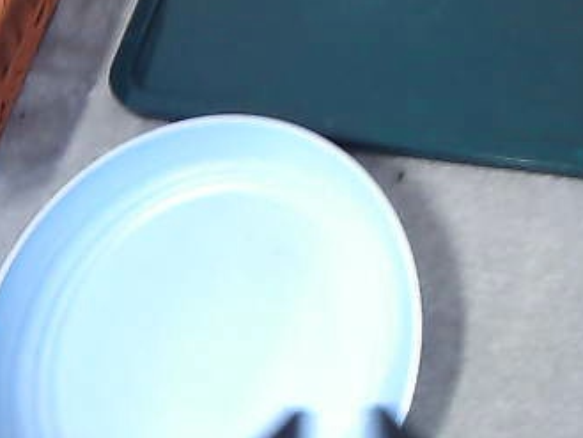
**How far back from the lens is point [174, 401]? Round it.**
~34 cm

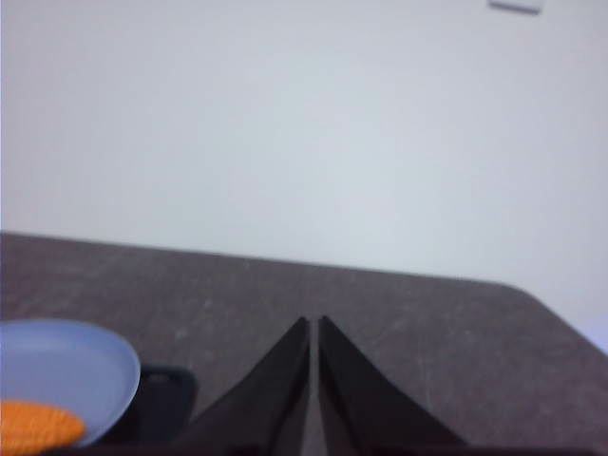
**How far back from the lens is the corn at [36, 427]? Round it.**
~28 cm

